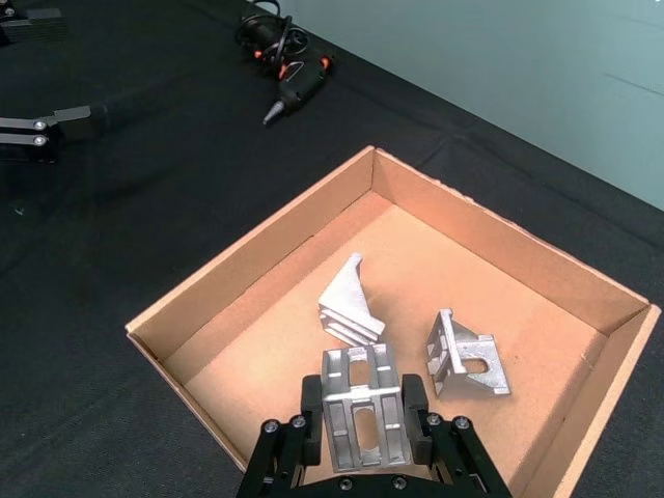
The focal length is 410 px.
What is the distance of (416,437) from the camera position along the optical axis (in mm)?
136

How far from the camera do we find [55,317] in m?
0.259

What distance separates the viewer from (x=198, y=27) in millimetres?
499

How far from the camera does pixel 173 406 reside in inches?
8.88

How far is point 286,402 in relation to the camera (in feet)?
0.736

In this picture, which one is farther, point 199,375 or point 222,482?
point 199,375

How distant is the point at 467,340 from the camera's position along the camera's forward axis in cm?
23.5

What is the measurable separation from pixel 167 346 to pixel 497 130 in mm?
326

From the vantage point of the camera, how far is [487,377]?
22.4cm

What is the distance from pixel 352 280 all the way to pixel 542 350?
0.123m

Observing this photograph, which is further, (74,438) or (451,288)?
(451,288)

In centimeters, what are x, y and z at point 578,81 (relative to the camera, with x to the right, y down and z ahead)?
(33.8, -23.1, 55.4)

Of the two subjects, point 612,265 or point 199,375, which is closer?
point 199,375

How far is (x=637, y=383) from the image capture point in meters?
0.233

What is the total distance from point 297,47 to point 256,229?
229mm

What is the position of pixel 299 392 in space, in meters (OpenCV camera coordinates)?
(-0.018, 0.080, 0.227)

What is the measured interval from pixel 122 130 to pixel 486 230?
1.086 ft
